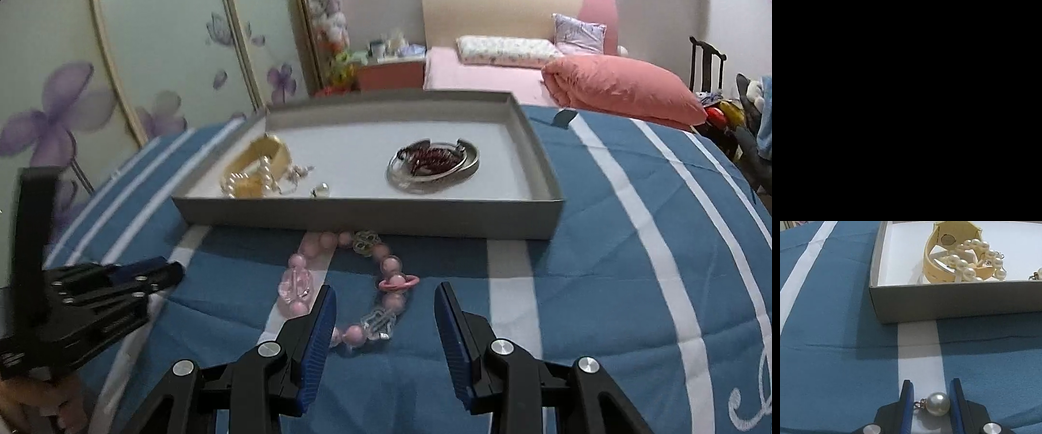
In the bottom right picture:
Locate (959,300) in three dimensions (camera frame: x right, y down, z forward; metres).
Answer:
(0.032, -0.018, 0.146)

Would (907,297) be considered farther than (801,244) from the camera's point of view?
No

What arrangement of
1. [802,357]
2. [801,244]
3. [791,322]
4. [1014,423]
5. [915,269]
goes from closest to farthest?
[1014,423] → [802,357] → [791,322] → [915,269] → [801,244]

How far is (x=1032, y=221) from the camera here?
270 mm

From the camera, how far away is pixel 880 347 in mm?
152

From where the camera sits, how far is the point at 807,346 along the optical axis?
15.9cm

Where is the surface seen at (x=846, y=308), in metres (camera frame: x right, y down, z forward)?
(-0.054, -0.016, 0.181)

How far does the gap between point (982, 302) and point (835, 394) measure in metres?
0.114

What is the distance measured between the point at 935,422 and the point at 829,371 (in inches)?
3.02

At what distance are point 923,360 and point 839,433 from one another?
0.069m

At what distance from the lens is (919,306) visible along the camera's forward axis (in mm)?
150

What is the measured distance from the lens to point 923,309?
153 millimetres

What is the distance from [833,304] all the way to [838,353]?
0.053 metres

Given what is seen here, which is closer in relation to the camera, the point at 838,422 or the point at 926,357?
the point at 838,422

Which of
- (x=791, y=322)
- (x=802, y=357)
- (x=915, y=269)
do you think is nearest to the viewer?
(x=802, y=357)

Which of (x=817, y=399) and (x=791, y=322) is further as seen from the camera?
(x=791, y=322)

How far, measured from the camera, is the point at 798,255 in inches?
10.28

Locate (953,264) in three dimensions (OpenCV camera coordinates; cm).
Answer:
(3.1, -4.7, 16.1)

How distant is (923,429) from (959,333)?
7.0cm

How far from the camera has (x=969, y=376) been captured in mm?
131

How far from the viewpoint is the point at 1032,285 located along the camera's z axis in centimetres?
13.4

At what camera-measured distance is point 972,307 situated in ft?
0.495

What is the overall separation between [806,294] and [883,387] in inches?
5.07
